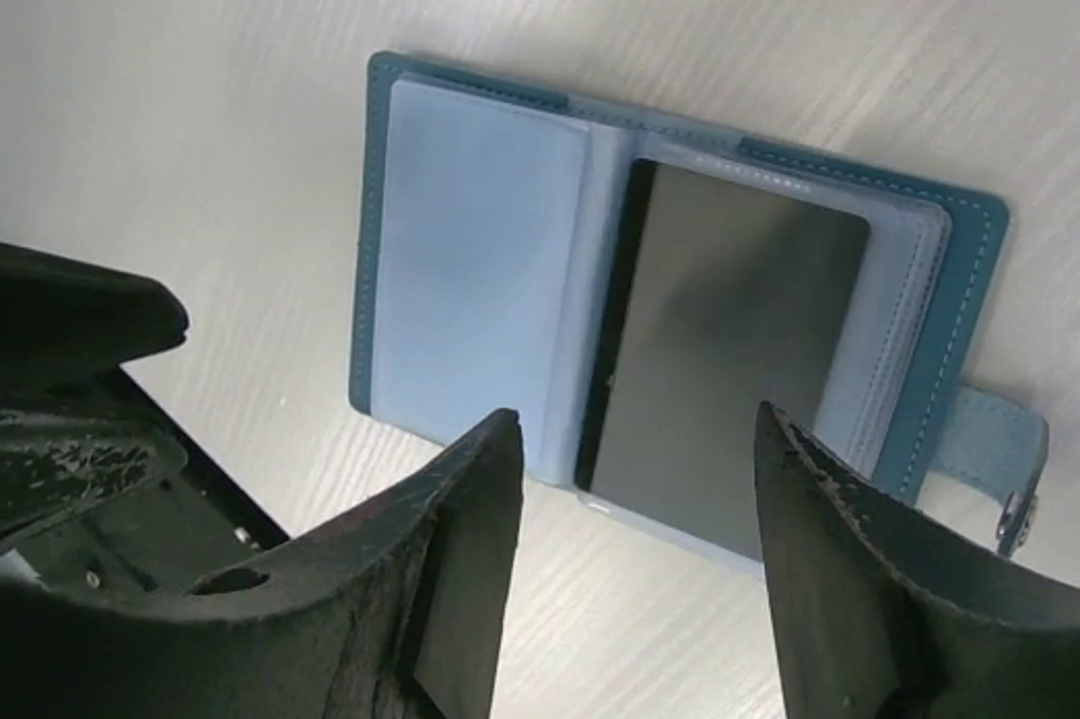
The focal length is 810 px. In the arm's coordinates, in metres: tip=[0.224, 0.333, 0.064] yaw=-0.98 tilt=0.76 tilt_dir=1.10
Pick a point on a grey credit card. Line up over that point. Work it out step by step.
Grey credit card: pixel (734, 277)
Where the gripper would land: (715, 367)
Error right in the picture ~ 0.004 m
Error up in the picture ~ 0.021 m
Picture right, in the arm's axes = (cos(yaw), sin(yaw)) = (cos(-0.98), sin(-0.98)) = (0.557, -0.830)
Picture up, in the arm's axes = (-sin(yaw), cos(yaw)) = (0.830, 0.557)
Move = error right * picture right + error up * picture up = 0.004 * (0.557, -0.830) + 0.021 * (0.830, 0.557) = (0.020, 0.008) m
Goal = tip + move = (0.224, 0.333) + (0.020, 0.008) = (0.244, 0.341) m
Length of the move = sqrt(0.020**2 + 0.008**2) = 0.022 m
Lined up to begin with (within 0.02 m)? 0.022 >= 0.02, so no
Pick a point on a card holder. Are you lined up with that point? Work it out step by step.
Card holder: pixel (491, 176)
Where the gripper would land: (715, 367)
Error right in the picture ~ -0.056 m
Error up in the picture ~ 0.041 m
Picture right, in the arm's axes = (cos(yaw), sin(yaw)) = (cos(-0.98), sin(-0.98)) = (0.557, -0.830)
Picture up, in the arm's axes = (-sin(yaw), cos(yaw)) = (0.830, 0.557)
Move = error right * picture right + error up * picture up = -0.056 * (0.557, -0.830) + 0.041 * (0.830, 0.557) = (0.003, 0.069) m
Goal = tip + move = (0.224, 0.333) + (0.003, 0.069) = (0.227, 0.402) m
Length of the move = sqrt(0.003**2 + 0.069**2) = 0.069 m
Lined up (within 0.02 m)? 0.069 >= 0.02, so no
